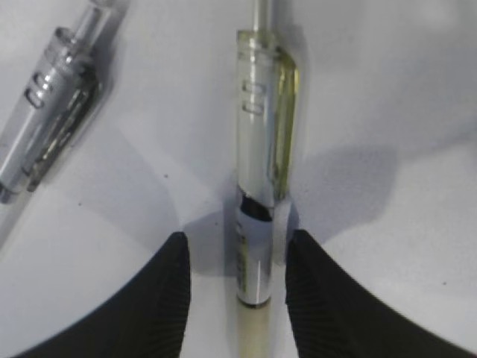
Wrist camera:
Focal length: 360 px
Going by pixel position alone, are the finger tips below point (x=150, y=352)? no
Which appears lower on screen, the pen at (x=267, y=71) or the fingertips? the fingertips
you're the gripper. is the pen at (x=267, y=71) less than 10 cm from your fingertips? yes
